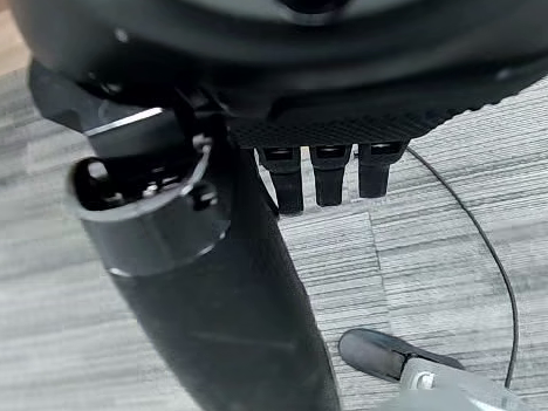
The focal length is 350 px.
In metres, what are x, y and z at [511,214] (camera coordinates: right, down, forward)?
(0.374, 0.015, 0.549)

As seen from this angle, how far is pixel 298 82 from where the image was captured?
0.192 feet

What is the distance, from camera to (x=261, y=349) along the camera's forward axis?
0.277 ft

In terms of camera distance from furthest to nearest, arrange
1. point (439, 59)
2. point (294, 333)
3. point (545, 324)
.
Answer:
1. point (545, 324)
2. point (294, 333)
3. point (439, 59)

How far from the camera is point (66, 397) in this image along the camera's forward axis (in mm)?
734

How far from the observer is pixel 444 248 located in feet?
1.861

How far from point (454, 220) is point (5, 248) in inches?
39.90

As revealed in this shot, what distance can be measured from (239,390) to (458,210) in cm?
57.9

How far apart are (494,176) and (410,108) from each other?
60.4 cm

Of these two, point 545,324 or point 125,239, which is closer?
point 125,239

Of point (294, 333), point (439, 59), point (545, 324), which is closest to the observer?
point (439, 59)

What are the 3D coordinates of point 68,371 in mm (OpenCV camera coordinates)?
(-436, 354, 745)

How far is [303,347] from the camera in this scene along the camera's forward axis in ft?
0.302

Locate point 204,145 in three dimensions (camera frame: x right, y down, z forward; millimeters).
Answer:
(-13, -11, 69)

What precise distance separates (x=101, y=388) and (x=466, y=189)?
0.791 m

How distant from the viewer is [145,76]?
57 millimetres

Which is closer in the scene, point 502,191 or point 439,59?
point 439,59

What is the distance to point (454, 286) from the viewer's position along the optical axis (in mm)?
549

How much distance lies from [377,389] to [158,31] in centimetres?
62.5

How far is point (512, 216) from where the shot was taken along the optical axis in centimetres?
54.8

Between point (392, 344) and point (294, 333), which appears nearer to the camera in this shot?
point (294, 333)

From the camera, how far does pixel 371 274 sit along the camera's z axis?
1.954ft
